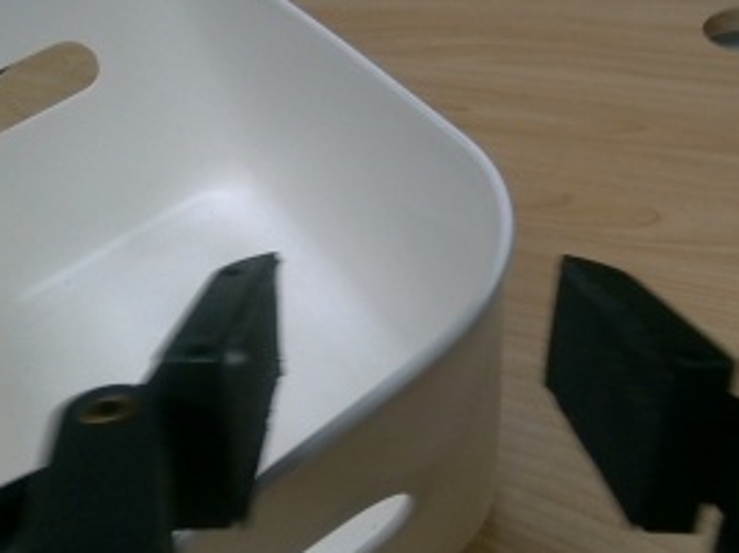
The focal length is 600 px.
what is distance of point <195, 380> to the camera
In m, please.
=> 0.07 m.
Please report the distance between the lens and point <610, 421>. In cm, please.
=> 8 cm.
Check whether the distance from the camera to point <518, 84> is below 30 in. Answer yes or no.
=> Yes.
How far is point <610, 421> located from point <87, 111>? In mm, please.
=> 271 mm.
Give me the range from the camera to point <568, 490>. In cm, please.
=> 22 cm.
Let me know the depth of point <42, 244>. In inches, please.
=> 11 in.
